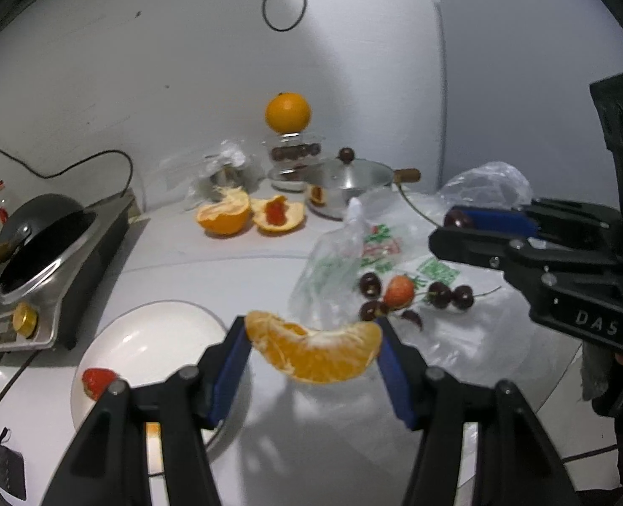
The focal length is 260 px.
From where the picture was taken, point 342,241 is about 10 inches away.
The estimated depth of point 509,129 from the camera is 14 inches.
A string stretched from point 435,464 to point 246,88 would measure 27 inches.
The real-world distance between point 342,241 and point 365,184 is approximately 9 inches.
Of point 435,464 and point 267,55, the one nearer the lens is point 435,464.
From the lens, point 365,184 is about 18 inches away.
